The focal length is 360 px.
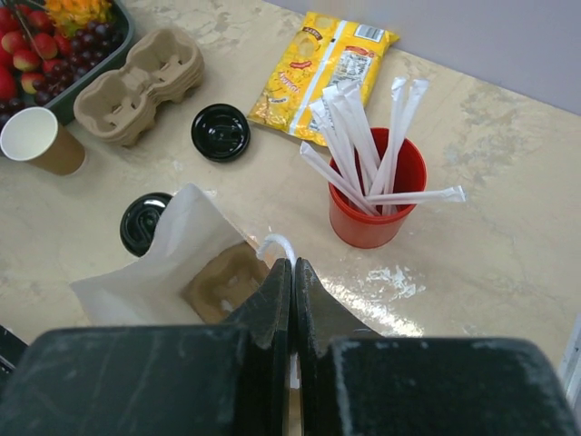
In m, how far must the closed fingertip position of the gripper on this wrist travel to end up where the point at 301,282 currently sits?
0.037

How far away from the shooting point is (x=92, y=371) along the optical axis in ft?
0.102

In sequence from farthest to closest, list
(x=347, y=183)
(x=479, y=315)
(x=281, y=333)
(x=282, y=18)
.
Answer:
(x=282, y=18) > (x=479, y=315) > (x=347, y=183) > (x=281, y=333)

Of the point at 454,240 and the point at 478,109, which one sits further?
the point at 478,109

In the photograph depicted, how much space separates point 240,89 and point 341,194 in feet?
1.037

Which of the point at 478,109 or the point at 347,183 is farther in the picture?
the point at 478,109

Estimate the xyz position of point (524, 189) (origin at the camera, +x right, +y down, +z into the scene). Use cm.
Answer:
(33.2, -5.0, 51.8)

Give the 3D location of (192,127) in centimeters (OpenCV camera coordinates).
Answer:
(-16.3, -14.8, 55.0)

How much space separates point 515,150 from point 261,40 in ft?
1.513

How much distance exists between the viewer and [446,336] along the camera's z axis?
1.31 inches

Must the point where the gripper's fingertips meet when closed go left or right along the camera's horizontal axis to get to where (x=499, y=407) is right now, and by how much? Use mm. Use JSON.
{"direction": "right", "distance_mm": 18}

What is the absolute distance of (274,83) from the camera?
0.576 m

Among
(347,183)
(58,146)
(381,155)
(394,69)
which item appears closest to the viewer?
(347,183)

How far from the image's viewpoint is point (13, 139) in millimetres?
519

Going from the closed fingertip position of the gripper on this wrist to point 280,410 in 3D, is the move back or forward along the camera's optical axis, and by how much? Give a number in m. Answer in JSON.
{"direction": "back", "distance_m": 0.084}

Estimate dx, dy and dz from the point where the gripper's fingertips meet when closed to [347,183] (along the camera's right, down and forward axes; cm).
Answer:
(5.7, -6.3, 24.9)

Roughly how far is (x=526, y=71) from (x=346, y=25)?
28.4cm

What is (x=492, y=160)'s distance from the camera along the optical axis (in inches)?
21.05

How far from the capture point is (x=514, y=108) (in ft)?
1.821

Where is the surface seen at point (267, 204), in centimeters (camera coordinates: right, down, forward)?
(-4.6, -2.9, 54.9)

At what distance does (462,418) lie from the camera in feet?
0.094

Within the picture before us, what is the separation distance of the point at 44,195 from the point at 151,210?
0.279m

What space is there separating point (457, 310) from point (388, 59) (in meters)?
0.417

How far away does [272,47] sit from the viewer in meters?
0.630

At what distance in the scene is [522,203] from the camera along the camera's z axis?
0.512 metres

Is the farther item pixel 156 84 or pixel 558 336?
pixel 156 84

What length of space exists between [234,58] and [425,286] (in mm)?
497
